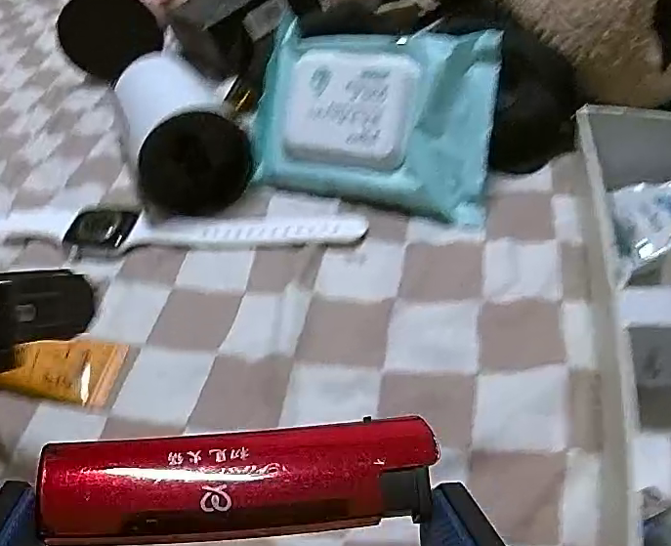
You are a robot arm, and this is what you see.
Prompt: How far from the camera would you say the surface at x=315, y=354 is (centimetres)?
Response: about 26 centimetres

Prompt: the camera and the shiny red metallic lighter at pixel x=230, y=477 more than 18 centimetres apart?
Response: nope

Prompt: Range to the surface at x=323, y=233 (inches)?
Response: about 12 inches

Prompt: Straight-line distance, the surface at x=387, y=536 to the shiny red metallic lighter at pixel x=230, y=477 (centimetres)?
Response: about 11 centimetres

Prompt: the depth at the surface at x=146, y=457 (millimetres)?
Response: about 107 millimetres

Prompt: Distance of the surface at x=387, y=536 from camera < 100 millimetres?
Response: nope

